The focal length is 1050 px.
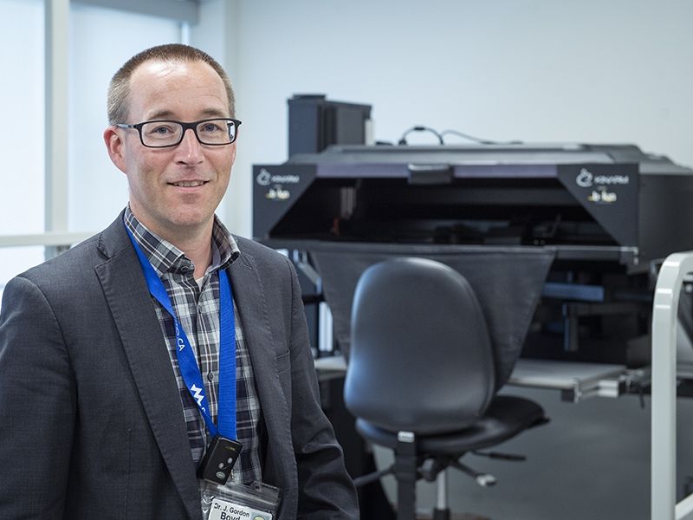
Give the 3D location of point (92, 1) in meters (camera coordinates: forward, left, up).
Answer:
(4.67, 1.14, 1.16)

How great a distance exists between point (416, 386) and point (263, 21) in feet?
9.15

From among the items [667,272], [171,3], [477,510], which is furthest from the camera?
[171,3]

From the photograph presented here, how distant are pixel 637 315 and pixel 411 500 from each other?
878 mm

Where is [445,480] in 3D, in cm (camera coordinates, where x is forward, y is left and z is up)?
(319, -30, -67)

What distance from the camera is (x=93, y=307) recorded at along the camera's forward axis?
124 cm

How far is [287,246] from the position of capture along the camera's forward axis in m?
3.16

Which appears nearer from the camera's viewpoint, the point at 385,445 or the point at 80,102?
the point at 385,445

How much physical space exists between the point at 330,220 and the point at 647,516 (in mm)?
1677

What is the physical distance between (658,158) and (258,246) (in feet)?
6.45

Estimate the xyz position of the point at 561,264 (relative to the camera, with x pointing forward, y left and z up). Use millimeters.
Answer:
(3095, -636, -14)

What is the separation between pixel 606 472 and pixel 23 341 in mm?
3229

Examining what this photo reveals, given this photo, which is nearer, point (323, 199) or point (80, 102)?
point (323, 199)

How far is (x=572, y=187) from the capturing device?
2.76 m

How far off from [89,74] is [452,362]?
2.76 m

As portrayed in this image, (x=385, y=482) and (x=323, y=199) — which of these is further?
(x=385, y=482)

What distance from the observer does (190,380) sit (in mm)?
1276

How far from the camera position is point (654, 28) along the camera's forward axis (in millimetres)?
3886

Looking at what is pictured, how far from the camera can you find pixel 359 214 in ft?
11.5

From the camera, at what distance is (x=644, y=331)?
3100 millimetres

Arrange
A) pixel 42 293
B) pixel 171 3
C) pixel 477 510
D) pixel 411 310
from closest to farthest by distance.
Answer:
1. pixel 42 293
2. pixel 411 310
3. pixel 477 510
4. pixel 171 3

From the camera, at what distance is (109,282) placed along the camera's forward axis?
1262 millimetres

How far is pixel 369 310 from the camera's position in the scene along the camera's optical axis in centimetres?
278
